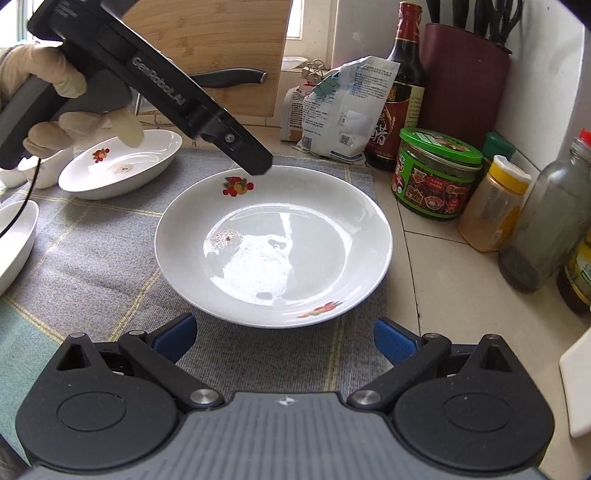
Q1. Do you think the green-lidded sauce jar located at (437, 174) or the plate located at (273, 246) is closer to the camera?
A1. The plate, it seems.

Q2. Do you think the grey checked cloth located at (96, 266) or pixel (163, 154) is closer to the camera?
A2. The grey checked cloth located at (96, 266), it seems.

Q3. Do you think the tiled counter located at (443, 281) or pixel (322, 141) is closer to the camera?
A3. The tiled counter located at (443, 281), it seems.

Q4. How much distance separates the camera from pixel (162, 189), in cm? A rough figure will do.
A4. Roughly 30 cm.

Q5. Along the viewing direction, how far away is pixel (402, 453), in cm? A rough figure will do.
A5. I'd estimate 4 cm.

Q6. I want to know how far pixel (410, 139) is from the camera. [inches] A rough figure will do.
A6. Estimated at 10 in.

